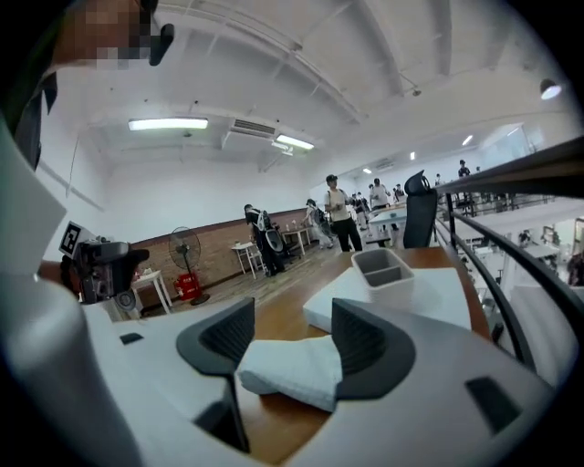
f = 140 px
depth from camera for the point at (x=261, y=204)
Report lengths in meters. The camera's distance to the point at (x=261, y=204) comes out to 3.74 m.
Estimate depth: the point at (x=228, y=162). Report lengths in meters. The point at (x=228, y=162) sits 3.20 m from the camera.
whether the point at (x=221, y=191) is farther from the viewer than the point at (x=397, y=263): Yes
